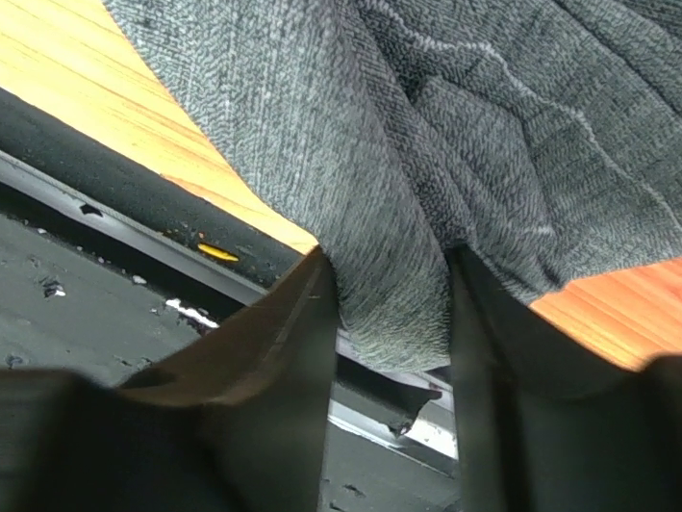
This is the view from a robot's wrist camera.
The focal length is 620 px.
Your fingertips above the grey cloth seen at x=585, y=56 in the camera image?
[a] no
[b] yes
a

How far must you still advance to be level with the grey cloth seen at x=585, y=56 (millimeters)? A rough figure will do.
10 millimetres

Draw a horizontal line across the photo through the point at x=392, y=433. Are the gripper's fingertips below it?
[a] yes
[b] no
b

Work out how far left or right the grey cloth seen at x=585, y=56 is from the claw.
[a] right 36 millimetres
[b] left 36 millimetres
a

